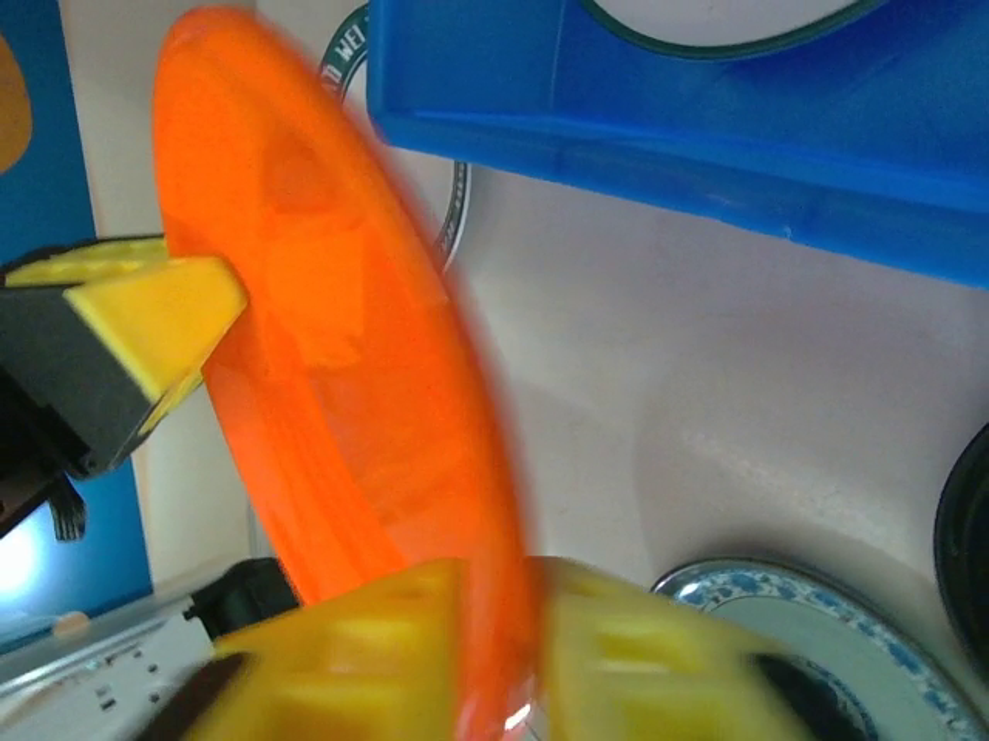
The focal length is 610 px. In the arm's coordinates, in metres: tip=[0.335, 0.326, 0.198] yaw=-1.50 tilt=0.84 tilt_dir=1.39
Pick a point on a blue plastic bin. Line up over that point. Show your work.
Blue plastic bin: pixel (842, 142)
Where the gripper would land: (877, 370)
Offset right in the picture ≈ -0.020 m
Offset up in the picture ≈ 0.077 m
Picture right, in the arm's axes = (cos(yaw), sin(yaw)) = (cos(-1.50), sin(-1.50)) = (0.071, -0.997)
Picture up, in the arm's axes = (-sin(yaw), cos(yaw)) = (0.997, 0.071)
Move = offset right × picture right + offset up × picture up = -0.020 × (0.071, -0.997) + 0.077 × (0.997, 0.071) = (0.075, 0.025) m
New position = tip + move = (0.335, 0.326) + (0.075, 0.025) = (0.410, 0.351) m
Distance to move = √(0.075² + 0.025²) = 0.079 m
Lined up before the move (within 0.02 m)? 0.079 ≥ 0.02, so no
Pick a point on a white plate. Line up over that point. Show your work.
White plate: pixel (887, 686)
Where the gripper would land: (877, 370)
Offset right in the picture ≈ 0.024 m
Offset up in the picture ≈ -0.119 m
Picture right, in the arm's axes = (cos(yaw), sin(yaw)) = (cos(-1.50), sin(-1.50)) = (0.071, -0.997)
Picture up, in the arm's axes = (-sin(yaw), cos(yaw)) = (0.997, 0.071)
Move = offset right × picture right + offset up × picture up = 0.024 × (0.071, -0.997) + (-0.119) × (0.997, 0.071) = (-0.117, -0.032) m
New position = tip + move = (0.335, 0.326) + (-0.117, -0.032) = (0.218, 0.294) m
Distance to move = √((-0.117)² + (-0.032)²) = 0.121 m
Lined up before the move (within 0.02 m)? 0.121 ≥ 0.02, so no
